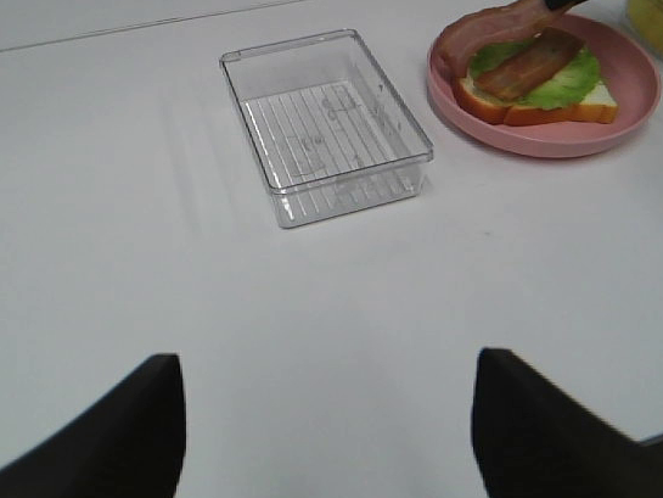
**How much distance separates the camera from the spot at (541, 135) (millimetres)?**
approx. 536 millimetres

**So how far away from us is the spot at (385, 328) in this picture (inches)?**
approx. 16.4 inches

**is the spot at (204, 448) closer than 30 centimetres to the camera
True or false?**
false

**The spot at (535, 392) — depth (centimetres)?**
approx. 9.8 centimetres

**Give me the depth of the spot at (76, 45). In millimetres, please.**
approx. 647 millimetres

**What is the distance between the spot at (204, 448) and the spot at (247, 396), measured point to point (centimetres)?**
approx. 4.0 centimetres

